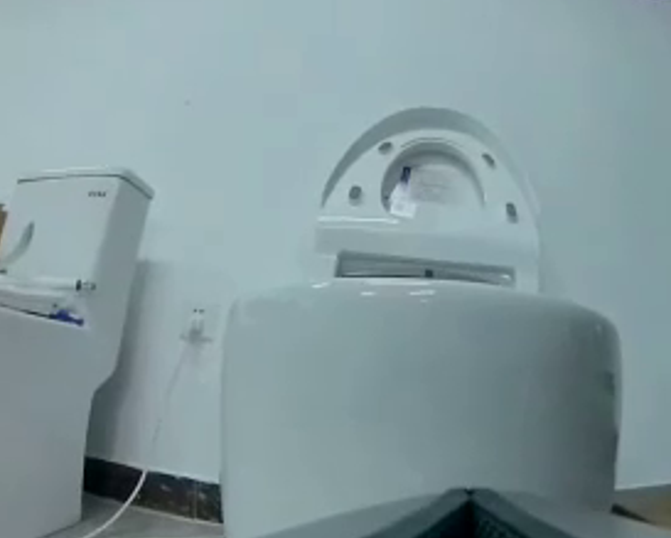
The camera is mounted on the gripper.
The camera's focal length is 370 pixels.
Q1. Find the distance between pixel (308, 25) and the camera. Report lengths in mm.
A1. About 1112 mm.

Q2. Which is nearer to the camera, would you say: pixel (374, 269) or pixel (556, 119)?
A2. Pixel (374, 269).

Q3. What's the z-distance of pixel (650, 126) from the camera, in mm?
A3. About 869 mm.

Q4. Need depth of pixel (261, 11) from the camera. Report lengths in mm.
A4. About 1163 mm.

Q5. Depth estimate for pixel (667, 25), please. Report lengths in mm.
A5. About 1008 mm.

Q6. Quick one: depth of pixel (502, 197), in mm?
A6. About 658 mm.

Q7. Distance, pixel (650, 126) to pixel (308, 25), in mm?
A7. About 1124 mm.

